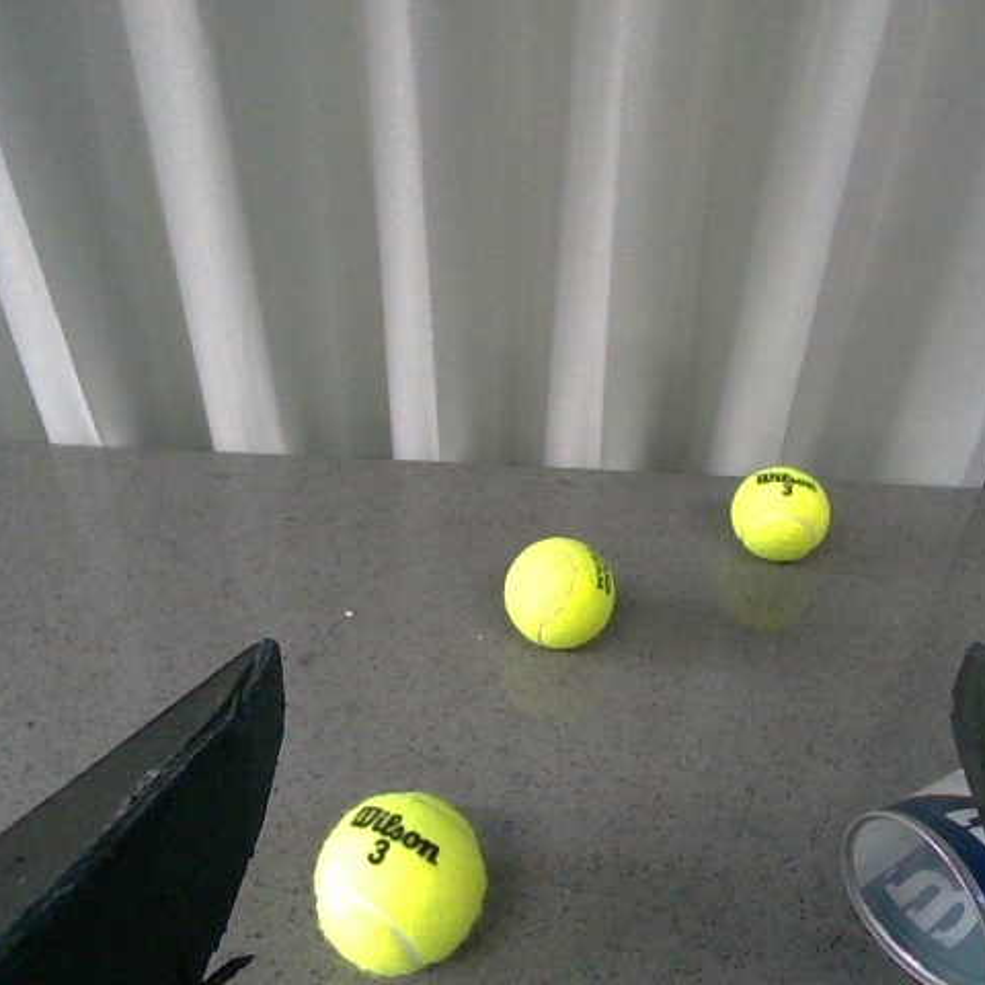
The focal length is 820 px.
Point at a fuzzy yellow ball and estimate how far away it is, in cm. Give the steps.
Position in the image: (399, 871)
Endpoints: (314, 884), (485, 884)
Span in pixels = 485 - 314 = 171 px
Actual span ≈ 6.5 cm
Distance from the camera = focal length × actual span / span in pixels = 820 × 6.5 / 171 = 31.2 cm
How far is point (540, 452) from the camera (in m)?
0.716
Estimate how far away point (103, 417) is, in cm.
68.1
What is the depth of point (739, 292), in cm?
63.5
